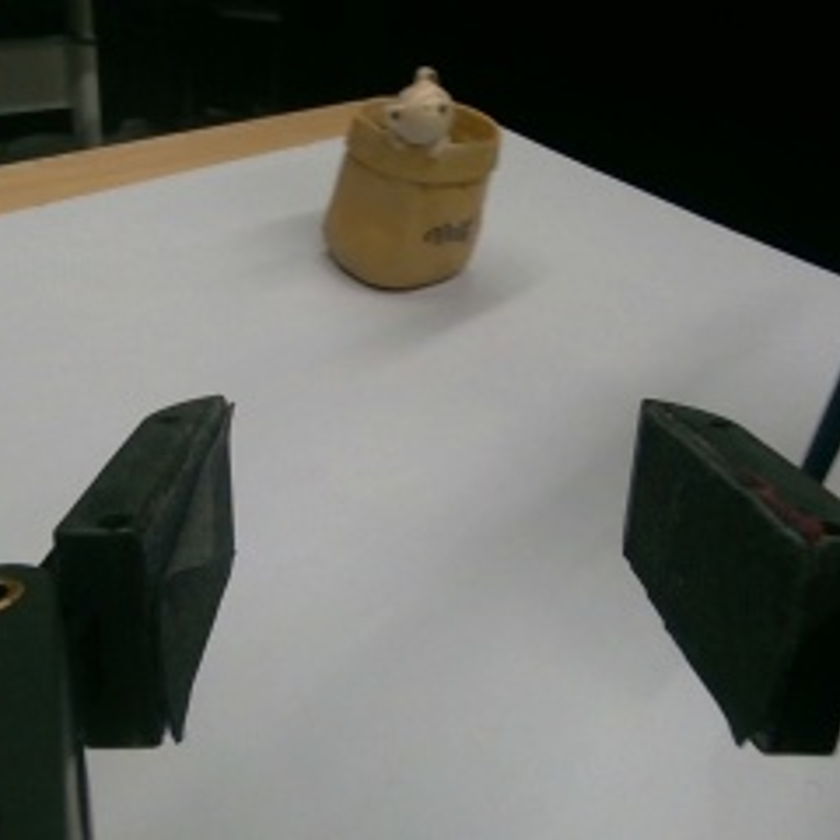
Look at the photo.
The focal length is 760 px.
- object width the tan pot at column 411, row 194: 3 inches
